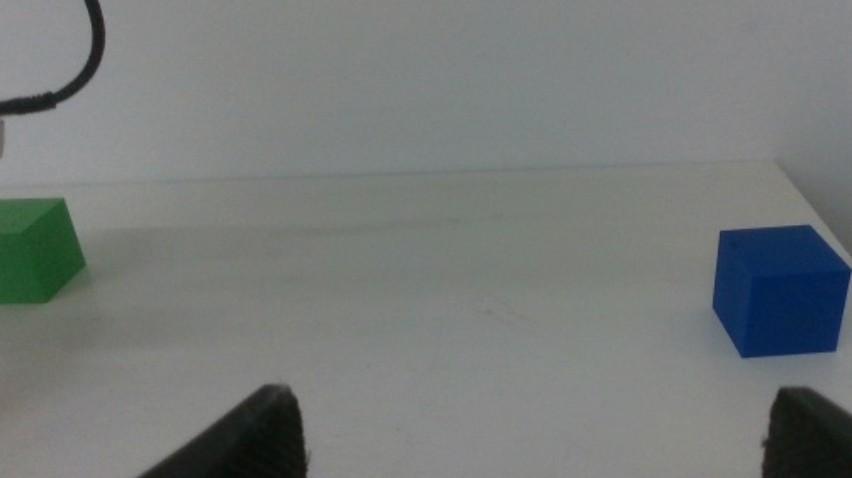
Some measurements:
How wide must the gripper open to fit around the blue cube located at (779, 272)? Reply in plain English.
2.9 inches

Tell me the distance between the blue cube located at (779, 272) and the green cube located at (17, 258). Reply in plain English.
Somewhere around 17.5 inches.

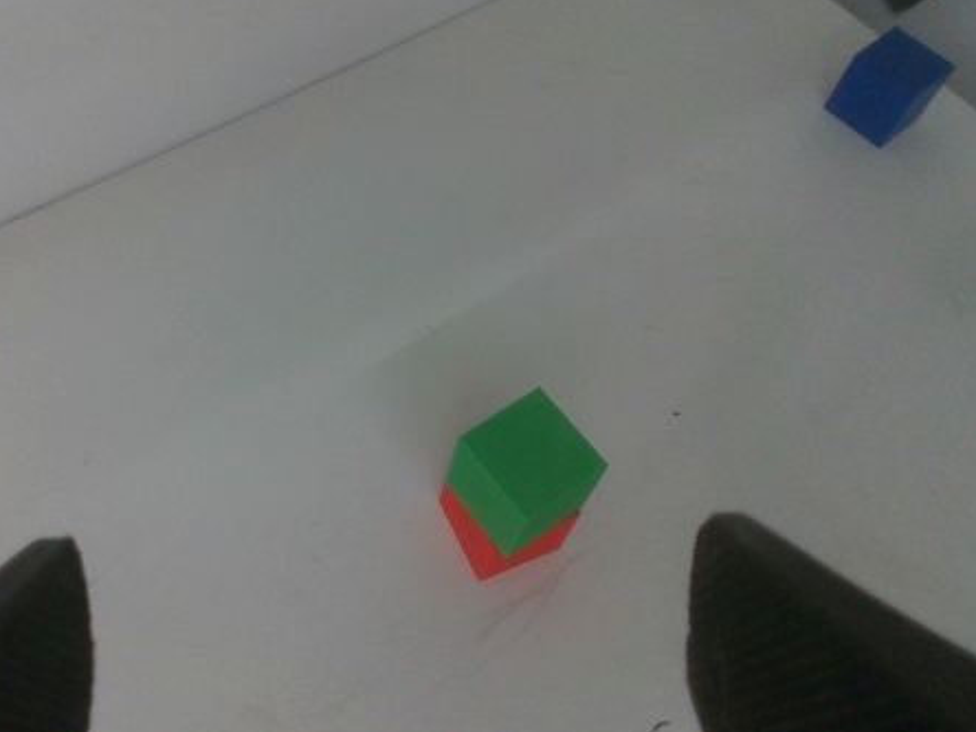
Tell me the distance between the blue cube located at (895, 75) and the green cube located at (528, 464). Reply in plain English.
Somewhere around 18.0 inches.

